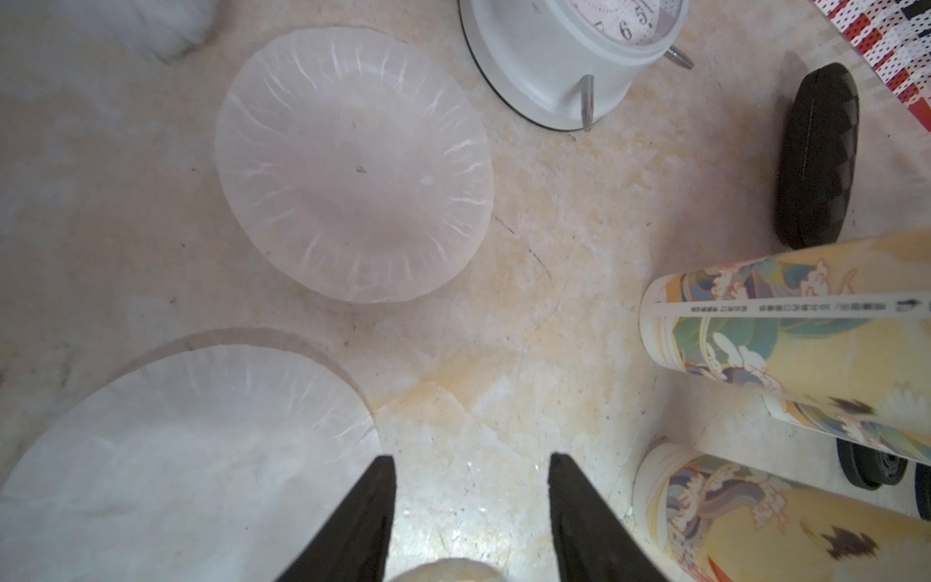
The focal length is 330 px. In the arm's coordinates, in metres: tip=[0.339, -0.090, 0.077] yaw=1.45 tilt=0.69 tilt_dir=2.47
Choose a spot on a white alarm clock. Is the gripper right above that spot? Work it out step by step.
White alarm clock: pixel (560, 55)
Going straight down, the gripper lands at: (414, 413)
Offset right in the image: about 0.057 m
Offset up in the image: about 0.157 m
Image right, in the arm's axes = (cos(yaw), sin(yaw)) = (cos(1.45), sin(1.45)) = (0.121, 0.993)
Image up, in the arm's axes = (-sin(yaw), cos(yaw)) = (-0.993, 0.121)
Move = offset right * image right + offset up * image up = 0.057 * (0.121, 0.993) + 0.157 * (-0.993, 0.121) = (-0.149, 0.076) m
New position = tip + move = (0.339, -0.090) + (-0.149, 0.076) = (0.190, -0.014) m
Length of the move = sqrt((-0.149)^2 + 0.076^2) = 0.167 m
Lined up (within 0.02 m)? 0.167 >= 0.02, so no
